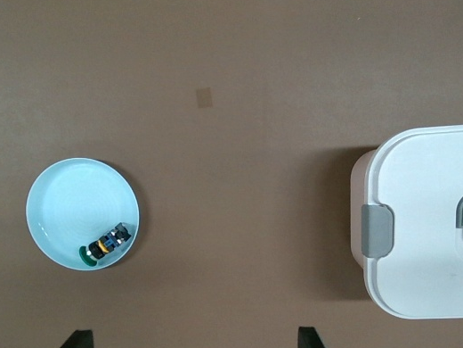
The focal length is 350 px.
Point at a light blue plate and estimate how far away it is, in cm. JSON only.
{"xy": [79, 198], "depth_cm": 56.9}
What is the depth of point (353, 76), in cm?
53.7
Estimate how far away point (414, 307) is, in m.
0.422
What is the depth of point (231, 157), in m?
0.557
